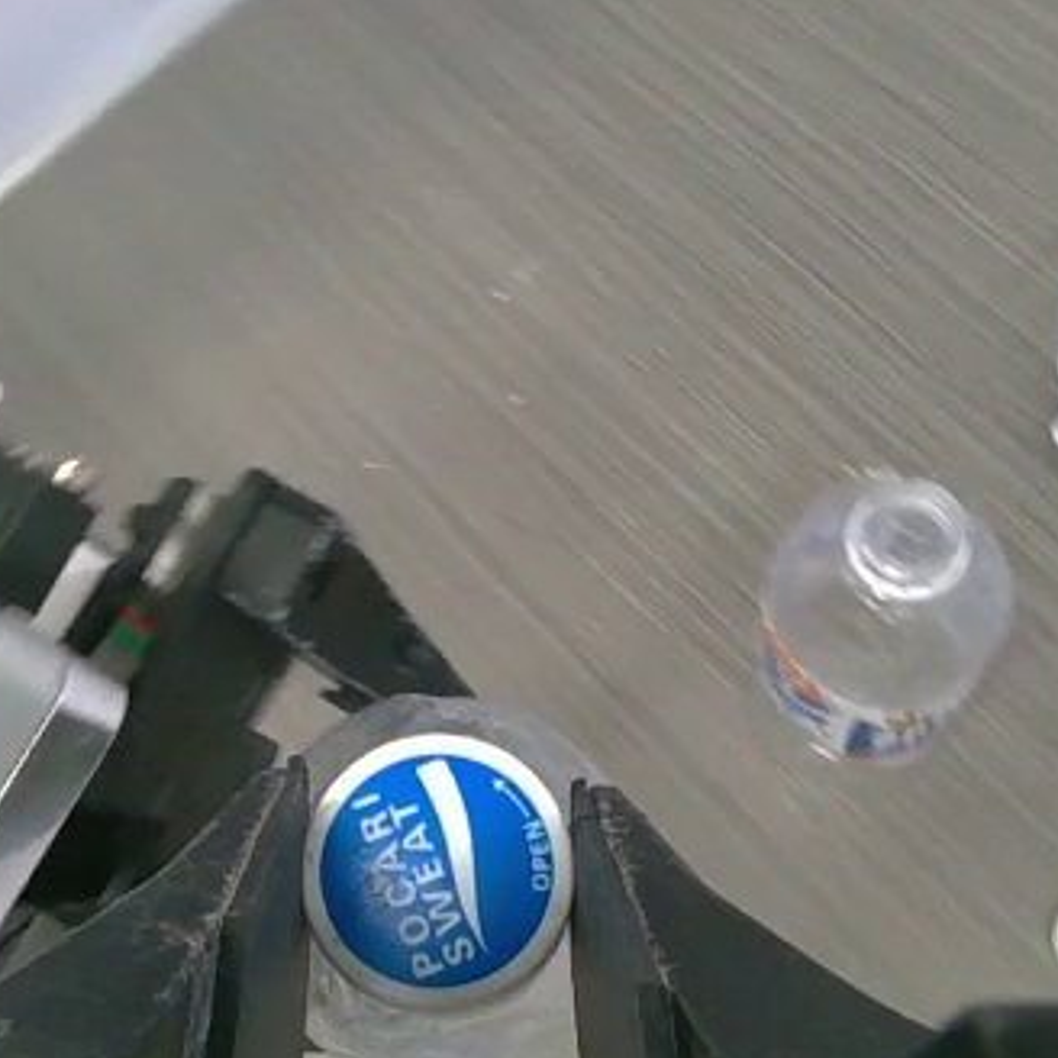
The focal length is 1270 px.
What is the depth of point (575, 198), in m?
0.601
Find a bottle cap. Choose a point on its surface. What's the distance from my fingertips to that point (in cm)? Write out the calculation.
Where the fingertips would meet: at (448, 809), depth ≈ 14.9 cm
Bottle cap: at (437, 859), depth ≈ 13.0 cm
Ahead = object depth − fingertip depth = 13.0 − 14.9 = -1.9 cm
Right of the fingertips ≈ -0.1 cm
Down from the fingertips ≈ 0.3 cm
Distance = √(ahead² + right² + down²) = √((-1.9)² + (-0.1)² + 0.3²) = 1.9 cm
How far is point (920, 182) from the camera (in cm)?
56.8
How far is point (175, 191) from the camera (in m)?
0.649
